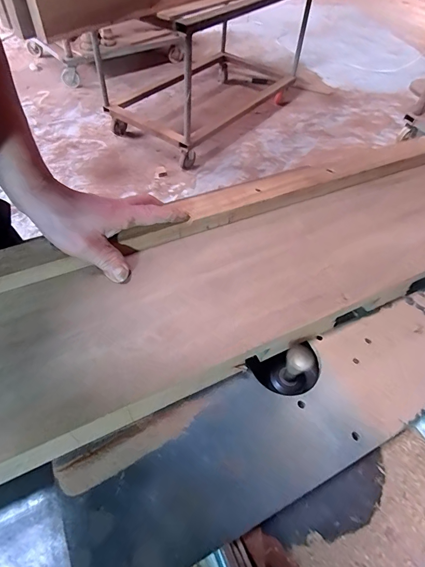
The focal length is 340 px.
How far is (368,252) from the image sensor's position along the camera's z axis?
1.363 ft

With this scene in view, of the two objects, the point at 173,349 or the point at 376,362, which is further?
the point at 376,362

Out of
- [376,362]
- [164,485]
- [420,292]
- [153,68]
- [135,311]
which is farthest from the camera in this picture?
[153,68]

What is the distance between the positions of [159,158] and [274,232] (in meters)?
1.659

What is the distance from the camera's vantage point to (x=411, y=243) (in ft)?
1.406

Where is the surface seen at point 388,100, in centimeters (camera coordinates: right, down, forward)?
(123.6, -128.8, 233.7)

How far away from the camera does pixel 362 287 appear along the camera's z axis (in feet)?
1.254

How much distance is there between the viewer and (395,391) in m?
0.370

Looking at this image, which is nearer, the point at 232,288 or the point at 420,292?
the point at 232,288

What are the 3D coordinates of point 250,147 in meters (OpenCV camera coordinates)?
(0.226, -0.819, 2.005)

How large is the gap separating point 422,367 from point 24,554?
0.427 m

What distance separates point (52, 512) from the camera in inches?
13.10

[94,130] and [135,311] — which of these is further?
[94,130]

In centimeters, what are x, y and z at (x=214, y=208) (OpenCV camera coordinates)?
(0.2, -9.2, 40.8)

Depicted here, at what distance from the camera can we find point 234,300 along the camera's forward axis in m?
0.361

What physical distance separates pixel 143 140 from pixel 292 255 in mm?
1789

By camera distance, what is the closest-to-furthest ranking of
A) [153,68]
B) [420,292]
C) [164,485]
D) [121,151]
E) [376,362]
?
[164,485], [376,362], [420,292], [121,151], [153,68]

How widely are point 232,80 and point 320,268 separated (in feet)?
8.361

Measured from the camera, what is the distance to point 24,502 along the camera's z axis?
0.335 metres

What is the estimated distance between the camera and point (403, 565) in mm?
328

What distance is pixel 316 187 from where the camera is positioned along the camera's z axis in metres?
0.455

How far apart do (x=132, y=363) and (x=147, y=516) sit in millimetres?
121

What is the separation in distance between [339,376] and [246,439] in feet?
0.402
